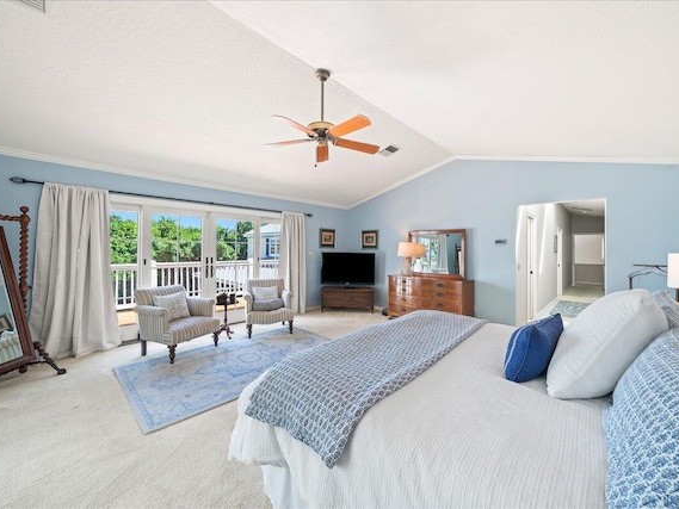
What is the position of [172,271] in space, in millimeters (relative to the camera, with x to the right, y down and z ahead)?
(-2485, 248, 4522)

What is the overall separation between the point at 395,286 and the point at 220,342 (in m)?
3.04

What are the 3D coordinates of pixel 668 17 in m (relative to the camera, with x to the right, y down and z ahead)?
(1.60, -1.15, 1.40)

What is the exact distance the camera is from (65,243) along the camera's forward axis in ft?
11.4

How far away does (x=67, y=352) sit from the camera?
3.49 m

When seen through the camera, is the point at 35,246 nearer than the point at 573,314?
Yes

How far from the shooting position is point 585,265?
9820 millimetres

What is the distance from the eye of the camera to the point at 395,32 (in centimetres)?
193

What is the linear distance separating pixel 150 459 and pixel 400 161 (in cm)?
452

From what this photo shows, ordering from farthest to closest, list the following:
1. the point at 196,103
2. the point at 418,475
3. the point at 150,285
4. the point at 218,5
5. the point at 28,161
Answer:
the point at 150,285 > the point at 28,161 > the point at 196,103 > the point at 218,5 > the point at 418,475

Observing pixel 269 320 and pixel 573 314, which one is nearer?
pixel 269 320

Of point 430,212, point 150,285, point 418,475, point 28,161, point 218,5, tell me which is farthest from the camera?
point 430,212

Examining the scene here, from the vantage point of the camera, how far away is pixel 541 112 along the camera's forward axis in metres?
2.68

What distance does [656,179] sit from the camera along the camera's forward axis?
332 cm

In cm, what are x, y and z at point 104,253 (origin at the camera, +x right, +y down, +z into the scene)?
(-291, -2, 378)

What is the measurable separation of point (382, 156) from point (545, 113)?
7.17 ft

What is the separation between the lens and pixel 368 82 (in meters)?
2.61

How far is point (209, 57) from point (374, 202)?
4.35 metres

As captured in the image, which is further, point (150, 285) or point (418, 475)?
point (150, 285)

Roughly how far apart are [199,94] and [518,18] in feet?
8.12

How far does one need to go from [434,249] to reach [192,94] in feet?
13.7

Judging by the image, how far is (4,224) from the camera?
10.6 feet

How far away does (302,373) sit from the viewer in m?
1.32
